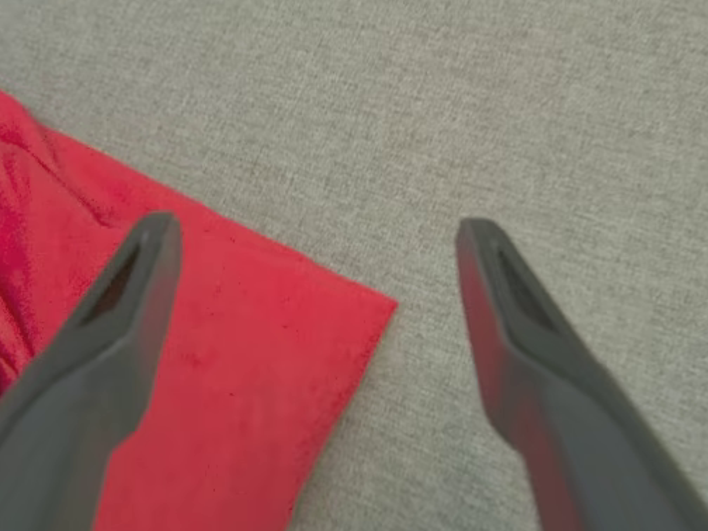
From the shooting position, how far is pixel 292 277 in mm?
223

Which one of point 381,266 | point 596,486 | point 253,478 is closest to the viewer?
point 596,486

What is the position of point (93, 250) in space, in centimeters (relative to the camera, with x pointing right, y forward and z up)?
(-8.7, 22.5, 0.4)

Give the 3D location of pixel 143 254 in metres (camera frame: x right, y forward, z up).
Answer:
(-0.028, 0.092, 0.001)

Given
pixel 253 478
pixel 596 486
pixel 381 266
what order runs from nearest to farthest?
pixel 596 486
pixel 253 478
pixel 381 266

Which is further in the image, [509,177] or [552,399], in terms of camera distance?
[509,177]

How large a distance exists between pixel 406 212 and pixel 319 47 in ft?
0.244

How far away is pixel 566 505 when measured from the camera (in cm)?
7.5

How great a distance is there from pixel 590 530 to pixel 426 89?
0.634 ft

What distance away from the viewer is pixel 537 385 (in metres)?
0.082

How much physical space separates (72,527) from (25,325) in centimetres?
16.0

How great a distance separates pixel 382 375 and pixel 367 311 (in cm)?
2.0

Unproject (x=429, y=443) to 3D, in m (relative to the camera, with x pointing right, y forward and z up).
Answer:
(0.021, 0.215, -0.052)

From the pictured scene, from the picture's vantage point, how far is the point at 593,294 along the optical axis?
0.217m

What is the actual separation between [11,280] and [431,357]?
0.446 ft

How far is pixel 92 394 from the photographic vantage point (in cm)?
7.5

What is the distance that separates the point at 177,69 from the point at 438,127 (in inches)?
4.12

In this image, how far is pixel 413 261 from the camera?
227 mm

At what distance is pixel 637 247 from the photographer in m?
0.219

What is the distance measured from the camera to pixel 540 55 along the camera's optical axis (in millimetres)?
241

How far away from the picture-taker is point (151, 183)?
0.243 m

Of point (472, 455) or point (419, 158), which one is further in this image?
point (419, 158)

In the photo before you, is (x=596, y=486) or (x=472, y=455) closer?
(x=596, y=486)
